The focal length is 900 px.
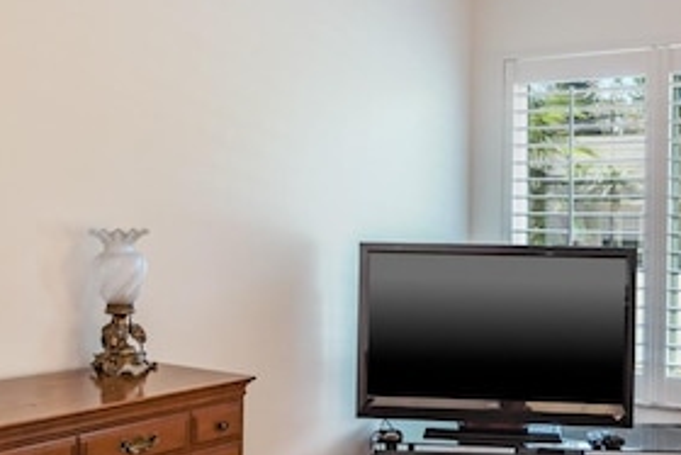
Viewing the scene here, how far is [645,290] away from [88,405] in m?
2.58

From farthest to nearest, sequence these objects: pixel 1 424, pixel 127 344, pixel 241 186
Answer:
pixel 241 186, pixel 127 344, pixel 1 424

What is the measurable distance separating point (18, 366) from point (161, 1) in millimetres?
1278

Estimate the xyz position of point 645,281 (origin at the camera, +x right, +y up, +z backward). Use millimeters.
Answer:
(1404, -246, -3997)

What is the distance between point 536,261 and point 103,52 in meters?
1.83

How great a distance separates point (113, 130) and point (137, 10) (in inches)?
16.1

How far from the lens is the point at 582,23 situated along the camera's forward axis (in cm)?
423

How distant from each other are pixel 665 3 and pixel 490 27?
93 centimetres

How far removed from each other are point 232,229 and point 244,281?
0.20 meters

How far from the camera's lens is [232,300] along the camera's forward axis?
340 centimetres

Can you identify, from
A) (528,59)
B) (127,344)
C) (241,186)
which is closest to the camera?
(127,344)

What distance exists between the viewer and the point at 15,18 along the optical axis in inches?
109

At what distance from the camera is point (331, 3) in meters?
3.77

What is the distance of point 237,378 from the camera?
112 inches

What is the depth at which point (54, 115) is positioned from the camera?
2867 millimetres

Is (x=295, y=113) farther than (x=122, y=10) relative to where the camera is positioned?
Yes

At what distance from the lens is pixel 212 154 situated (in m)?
3.32

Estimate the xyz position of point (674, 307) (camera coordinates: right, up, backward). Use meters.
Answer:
(1.50, -0.36, -3.90)

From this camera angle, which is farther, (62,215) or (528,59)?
(528,59)

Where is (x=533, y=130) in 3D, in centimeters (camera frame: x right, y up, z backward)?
(97, 49, -442)

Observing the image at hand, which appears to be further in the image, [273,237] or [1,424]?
[273,237]

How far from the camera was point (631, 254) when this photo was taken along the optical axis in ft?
11.6

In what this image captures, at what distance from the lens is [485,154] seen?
4.58 m
